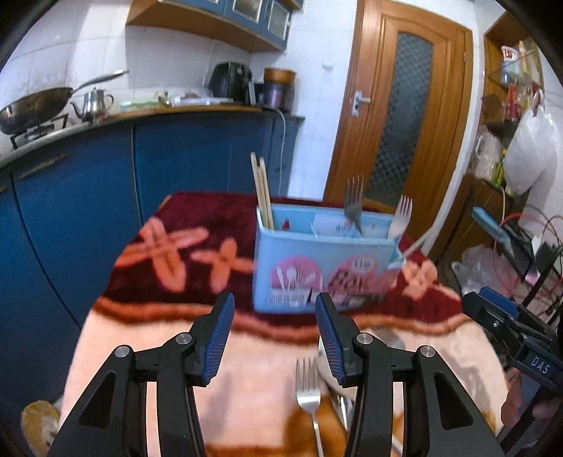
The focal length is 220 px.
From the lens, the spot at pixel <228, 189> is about 40.0 inches away.
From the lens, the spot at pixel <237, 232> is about 14.7 inches away.
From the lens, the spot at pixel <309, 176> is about 63.1 inches away.
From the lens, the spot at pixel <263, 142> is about 44.0 inches away.
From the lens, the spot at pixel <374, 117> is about 44.0 inches away.
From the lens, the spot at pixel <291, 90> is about 47.5 inches away.
